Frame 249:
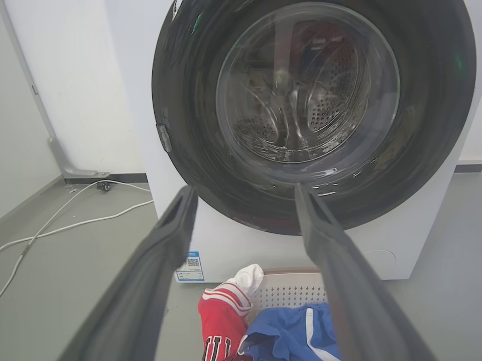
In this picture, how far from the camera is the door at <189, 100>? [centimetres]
39.8 centimeters or so.
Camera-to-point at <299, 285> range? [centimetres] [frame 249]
The camera is 53.9 centimeters from the point at <299, 285>.
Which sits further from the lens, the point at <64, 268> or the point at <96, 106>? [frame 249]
The point at <96, 106>, it's more distant.
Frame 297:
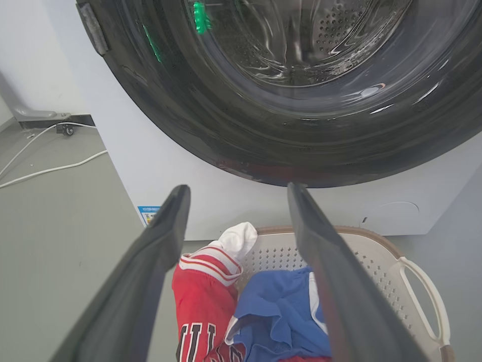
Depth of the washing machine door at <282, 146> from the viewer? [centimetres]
32.5 centimeters.
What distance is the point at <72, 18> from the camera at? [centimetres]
Estimated at 25.7 centimeters.
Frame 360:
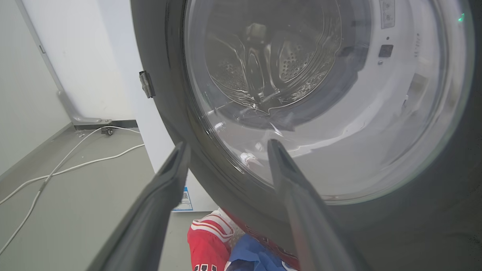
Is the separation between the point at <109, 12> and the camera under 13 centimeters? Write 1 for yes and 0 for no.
0
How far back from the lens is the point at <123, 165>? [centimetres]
I'd say 85.1 centimeters.
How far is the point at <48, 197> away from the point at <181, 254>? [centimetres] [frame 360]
The distance is about 61.8 centimeters.
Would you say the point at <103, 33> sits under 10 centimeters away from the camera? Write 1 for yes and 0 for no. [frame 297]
0
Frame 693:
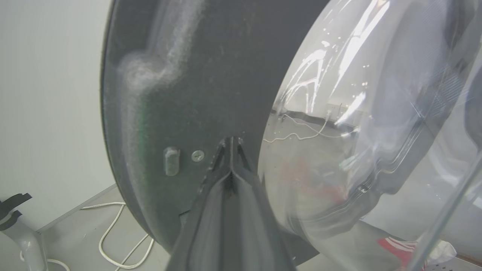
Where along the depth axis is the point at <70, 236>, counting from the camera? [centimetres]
63.3 centimeters, roughly.
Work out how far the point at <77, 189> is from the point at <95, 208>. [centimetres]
roughly 11.7 centimeters
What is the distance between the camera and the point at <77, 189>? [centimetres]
The camera is 68.1 centimeters from the point at <77, 189>.
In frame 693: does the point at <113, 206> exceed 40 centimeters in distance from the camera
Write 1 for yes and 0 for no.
1
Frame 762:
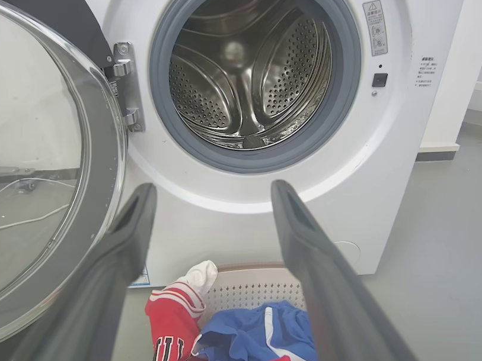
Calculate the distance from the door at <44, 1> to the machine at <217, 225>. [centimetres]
That's roughly 44.3 centimeters.
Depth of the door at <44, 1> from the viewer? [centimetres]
Its depth is about 27.4 centimeters.
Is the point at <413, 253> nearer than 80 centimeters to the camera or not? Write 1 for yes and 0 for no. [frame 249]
1
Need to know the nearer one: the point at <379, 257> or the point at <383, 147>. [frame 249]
That's the point at <383, 147>.
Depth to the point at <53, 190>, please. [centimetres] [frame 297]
75.0 centimeters, roughly.
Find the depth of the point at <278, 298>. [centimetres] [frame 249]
Depth: 55.7 centimeters.
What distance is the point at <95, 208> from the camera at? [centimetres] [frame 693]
About 74.5 centimeters from the camera.
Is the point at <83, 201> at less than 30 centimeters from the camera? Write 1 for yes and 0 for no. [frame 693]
0
